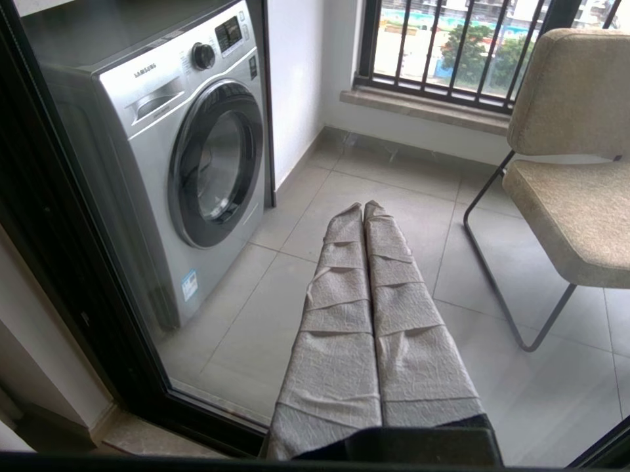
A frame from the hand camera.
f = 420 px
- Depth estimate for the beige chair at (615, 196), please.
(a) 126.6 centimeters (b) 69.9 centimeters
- (a) 126.6 centimeters
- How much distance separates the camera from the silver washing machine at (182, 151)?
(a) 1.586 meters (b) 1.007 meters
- (b) 1.007 meters
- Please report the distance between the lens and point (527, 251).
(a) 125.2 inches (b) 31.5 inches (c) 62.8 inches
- (c) 62.8 inches
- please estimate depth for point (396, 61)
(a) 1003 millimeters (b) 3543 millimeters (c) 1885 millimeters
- (c) 1885 millimeters
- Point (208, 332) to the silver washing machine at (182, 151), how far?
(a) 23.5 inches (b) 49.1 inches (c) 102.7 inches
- (a) 23.5 inches
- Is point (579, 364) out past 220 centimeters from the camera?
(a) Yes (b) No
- (b) No
